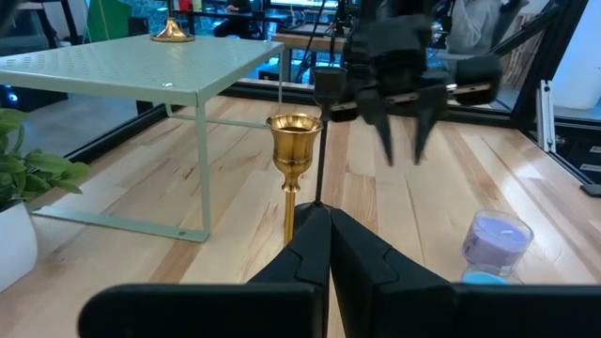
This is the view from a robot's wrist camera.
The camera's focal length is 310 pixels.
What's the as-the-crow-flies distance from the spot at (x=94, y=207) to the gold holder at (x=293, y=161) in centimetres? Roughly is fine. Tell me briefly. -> My estimate is 30 cm.
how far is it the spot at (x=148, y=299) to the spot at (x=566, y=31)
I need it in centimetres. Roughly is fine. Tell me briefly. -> approx 79 cm
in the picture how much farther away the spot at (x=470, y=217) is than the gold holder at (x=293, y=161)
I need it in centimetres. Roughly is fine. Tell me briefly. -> Just about 20 cm.
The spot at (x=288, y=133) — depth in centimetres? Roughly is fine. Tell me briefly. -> It's roughly 17 cm from the lens.
